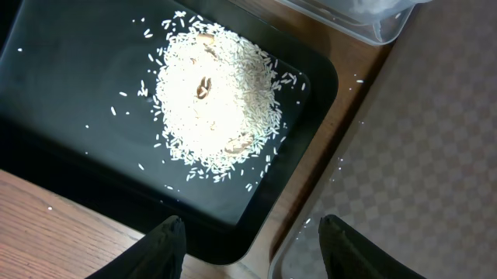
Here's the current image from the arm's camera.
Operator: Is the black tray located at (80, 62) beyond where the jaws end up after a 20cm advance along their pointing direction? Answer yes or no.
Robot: no
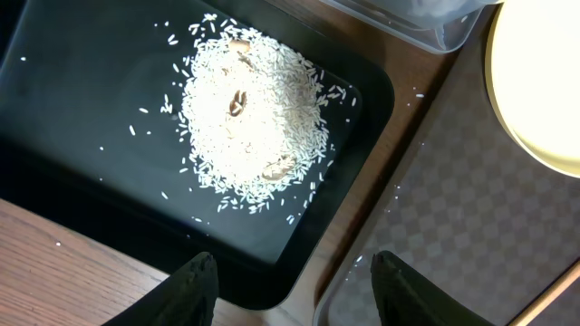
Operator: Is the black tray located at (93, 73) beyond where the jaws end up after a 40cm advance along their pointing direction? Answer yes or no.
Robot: no
